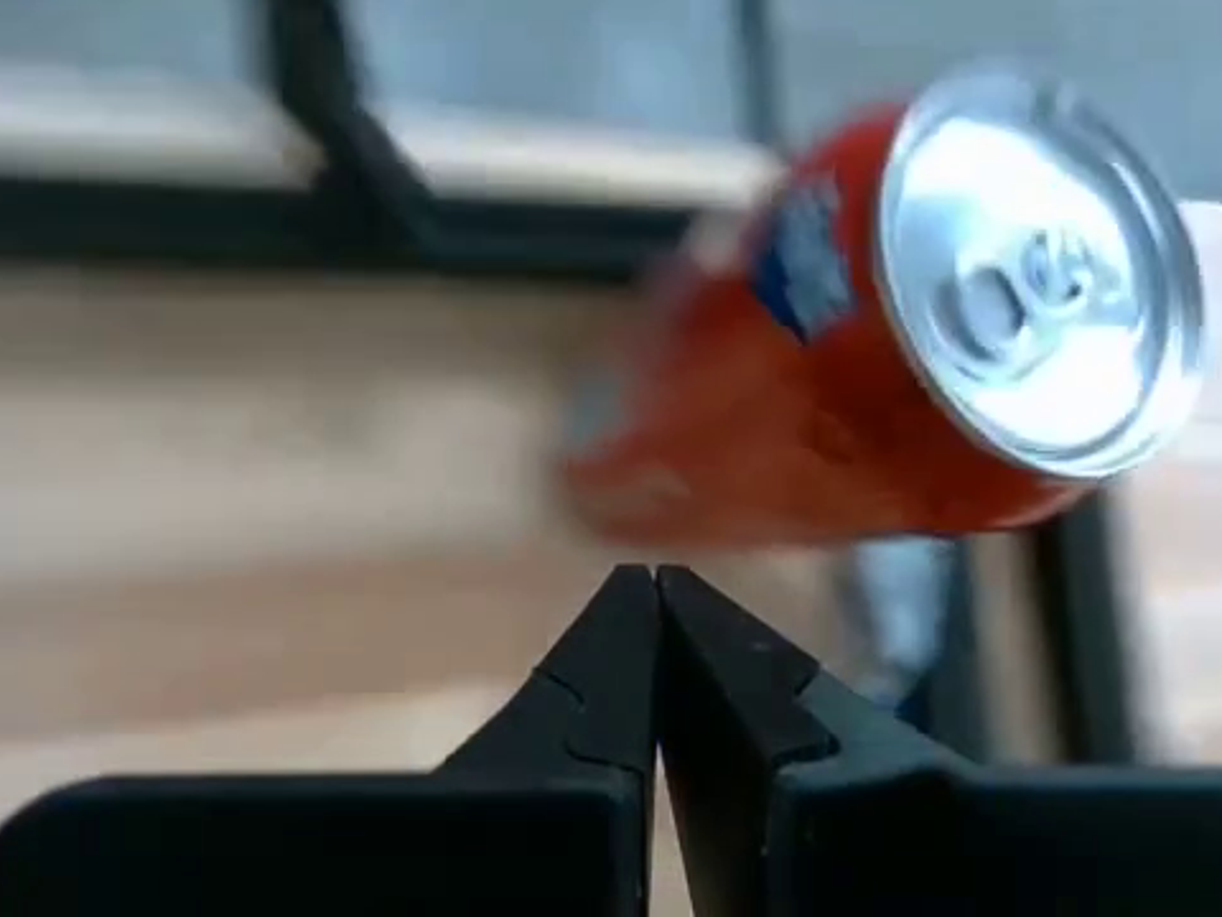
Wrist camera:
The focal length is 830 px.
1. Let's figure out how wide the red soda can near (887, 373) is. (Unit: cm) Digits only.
5.6
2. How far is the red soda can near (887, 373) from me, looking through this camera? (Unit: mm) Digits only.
104
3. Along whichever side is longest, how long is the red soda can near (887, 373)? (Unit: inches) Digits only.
5.2
